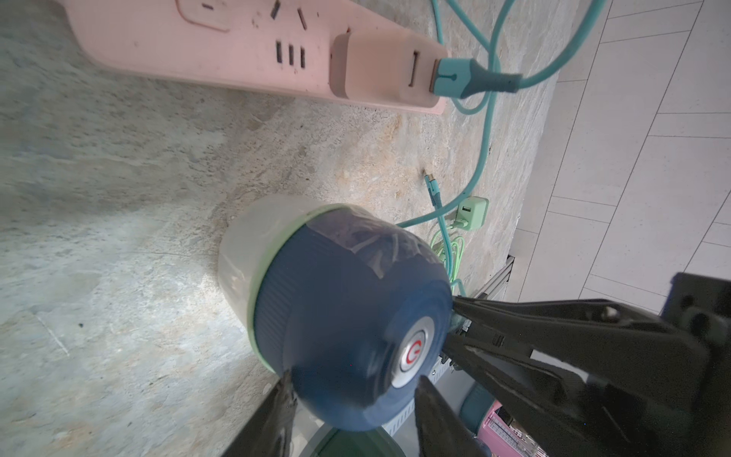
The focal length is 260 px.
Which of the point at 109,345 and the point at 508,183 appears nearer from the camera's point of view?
the point at 109,345

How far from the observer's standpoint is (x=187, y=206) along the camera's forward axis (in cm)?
12.9

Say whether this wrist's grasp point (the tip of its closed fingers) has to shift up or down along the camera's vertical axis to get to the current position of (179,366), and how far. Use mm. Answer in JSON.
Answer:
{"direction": "down", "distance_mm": 18}

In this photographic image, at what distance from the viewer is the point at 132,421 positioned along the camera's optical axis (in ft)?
0.457

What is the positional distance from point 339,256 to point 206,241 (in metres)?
0.088

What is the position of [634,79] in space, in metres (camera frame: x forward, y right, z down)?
(0.487, 0.534, -0.287)

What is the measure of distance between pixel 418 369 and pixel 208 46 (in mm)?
143

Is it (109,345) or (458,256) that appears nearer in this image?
(109,345)

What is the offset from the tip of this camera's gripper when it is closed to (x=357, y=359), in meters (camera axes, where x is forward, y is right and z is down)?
(-0.013, 0.001, -0.015)

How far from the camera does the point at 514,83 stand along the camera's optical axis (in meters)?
0.101

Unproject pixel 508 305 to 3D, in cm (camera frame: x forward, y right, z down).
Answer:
(14.5, 8.8, 3.5)

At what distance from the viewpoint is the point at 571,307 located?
0.500ft

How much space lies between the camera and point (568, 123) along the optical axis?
568 millimetres

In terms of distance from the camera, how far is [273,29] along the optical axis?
109mm

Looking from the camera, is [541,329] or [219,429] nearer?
[541,329]

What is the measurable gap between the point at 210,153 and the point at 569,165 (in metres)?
0.741

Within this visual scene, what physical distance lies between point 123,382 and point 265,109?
154mm

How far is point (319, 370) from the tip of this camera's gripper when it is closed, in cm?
1.9

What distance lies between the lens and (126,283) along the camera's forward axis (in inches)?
4.74

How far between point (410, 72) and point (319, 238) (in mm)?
78

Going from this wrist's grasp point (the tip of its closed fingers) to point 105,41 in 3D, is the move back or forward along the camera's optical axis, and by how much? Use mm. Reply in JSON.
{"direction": "back", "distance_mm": 17}

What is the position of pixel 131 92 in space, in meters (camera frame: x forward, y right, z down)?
(0.104, -0.091, -0.056)

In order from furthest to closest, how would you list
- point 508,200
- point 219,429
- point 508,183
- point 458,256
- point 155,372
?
point 508,200, point 508,183, point 458,256, point 219,429, point 155,372

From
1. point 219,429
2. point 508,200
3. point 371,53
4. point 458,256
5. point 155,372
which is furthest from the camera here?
point 508,200

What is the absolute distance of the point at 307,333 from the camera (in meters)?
0.088

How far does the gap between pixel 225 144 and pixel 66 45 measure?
5.8 cm

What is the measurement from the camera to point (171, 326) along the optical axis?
0.458ft
